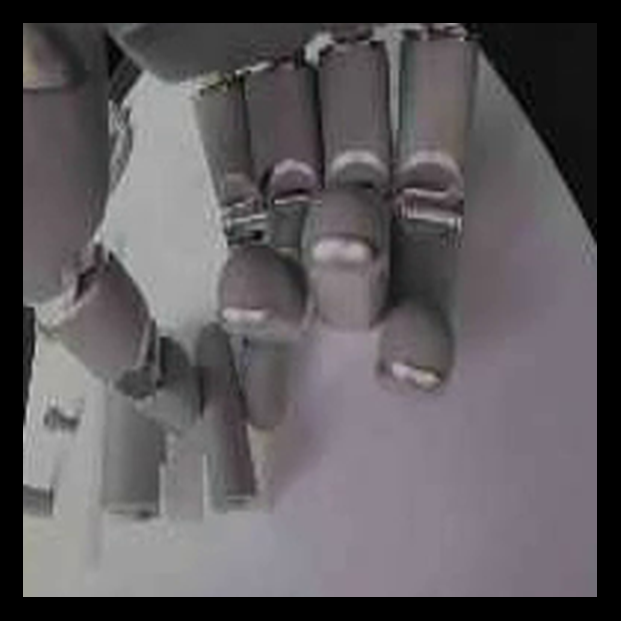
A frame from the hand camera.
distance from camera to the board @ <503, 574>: 8.6 centimetres
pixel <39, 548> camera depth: 20.5 centimetres
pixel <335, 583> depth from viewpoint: 10.8 centimetres
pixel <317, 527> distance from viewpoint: 11.7 centimetres
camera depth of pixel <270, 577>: 11.9 centimetres
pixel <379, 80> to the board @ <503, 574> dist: 9.9 centimetres
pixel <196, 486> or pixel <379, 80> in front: pixel <379, 80>
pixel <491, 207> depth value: 11.5 centimetres
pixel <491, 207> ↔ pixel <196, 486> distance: 12.6 centimetres
